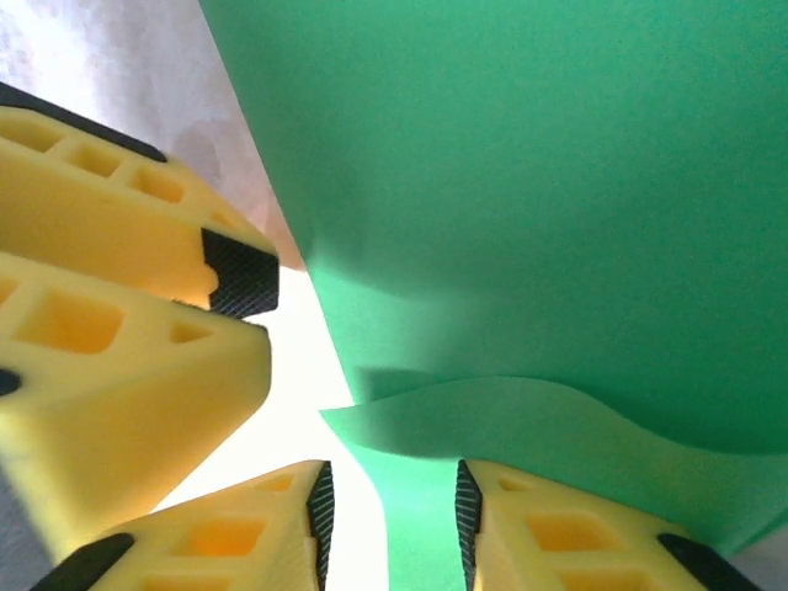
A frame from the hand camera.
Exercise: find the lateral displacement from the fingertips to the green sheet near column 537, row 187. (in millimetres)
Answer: Right by 19mm
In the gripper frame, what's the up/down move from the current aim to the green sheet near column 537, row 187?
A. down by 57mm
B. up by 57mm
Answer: B. up by 57mm
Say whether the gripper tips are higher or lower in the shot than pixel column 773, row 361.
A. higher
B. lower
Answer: B. lower
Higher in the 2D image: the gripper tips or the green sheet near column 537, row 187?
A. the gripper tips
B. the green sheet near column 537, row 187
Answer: B. the green sheet near column 537, row 187
